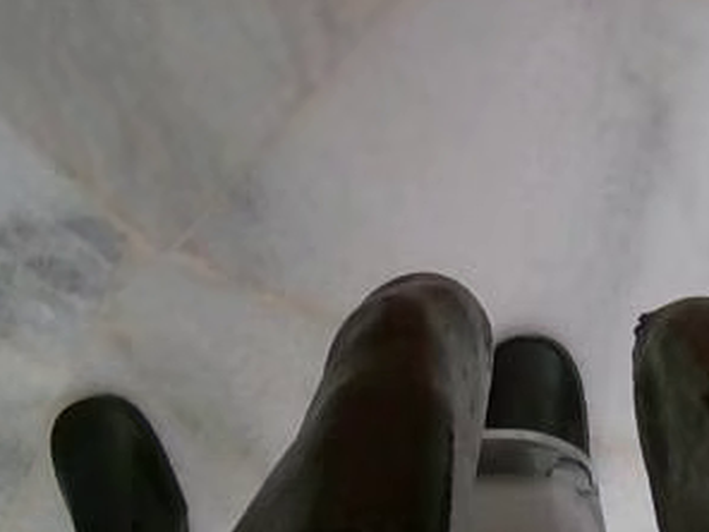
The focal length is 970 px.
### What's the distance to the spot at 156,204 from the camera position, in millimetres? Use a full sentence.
Looking through the camera, the spot at 156,204 is about 668 mm away.

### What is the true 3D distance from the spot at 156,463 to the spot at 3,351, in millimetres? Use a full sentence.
The segment joining the spot at 156,463 and the spot at 3,351 has a length of 133 mm.

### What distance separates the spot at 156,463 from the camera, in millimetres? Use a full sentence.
The distance from the camera to the spot at 156,463 is 654 mm.

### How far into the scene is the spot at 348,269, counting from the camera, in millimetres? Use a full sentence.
Relative to the camera, the spot at 348,269 sits at a depth of 641 mm.

